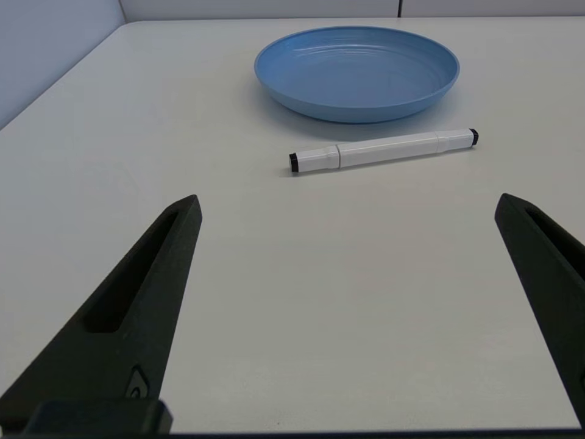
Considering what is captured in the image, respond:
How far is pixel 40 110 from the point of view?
42.3 cm

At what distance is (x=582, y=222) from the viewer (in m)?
0.244

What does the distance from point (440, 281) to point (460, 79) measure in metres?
0.289

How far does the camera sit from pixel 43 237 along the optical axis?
27.5cm

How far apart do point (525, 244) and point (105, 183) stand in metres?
0.302

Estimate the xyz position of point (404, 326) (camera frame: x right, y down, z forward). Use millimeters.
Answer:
(58, 56, 200)

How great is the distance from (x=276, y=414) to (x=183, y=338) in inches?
2.52

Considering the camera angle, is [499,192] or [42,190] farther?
[42,190]

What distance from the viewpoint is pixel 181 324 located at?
213mm

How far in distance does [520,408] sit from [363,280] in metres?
0.098

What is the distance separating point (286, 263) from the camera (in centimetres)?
23.9

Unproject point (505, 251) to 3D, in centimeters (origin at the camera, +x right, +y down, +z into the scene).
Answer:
(13.2, 2.0, 23.2)

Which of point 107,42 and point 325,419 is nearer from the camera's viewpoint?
point 325,419

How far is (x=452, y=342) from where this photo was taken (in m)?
0.190

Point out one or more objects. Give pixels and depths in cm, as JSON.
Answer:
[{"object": "black marker", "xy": [382, 150], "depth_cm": 30.7}, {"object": "plate", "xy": [357, 72], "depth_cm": 42.0}]

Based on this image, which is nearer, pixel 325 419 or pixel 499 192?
pixel 325 419

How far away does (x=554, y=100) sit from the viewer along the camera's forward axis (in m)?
0.369

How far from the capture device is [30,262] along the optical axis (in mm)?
257
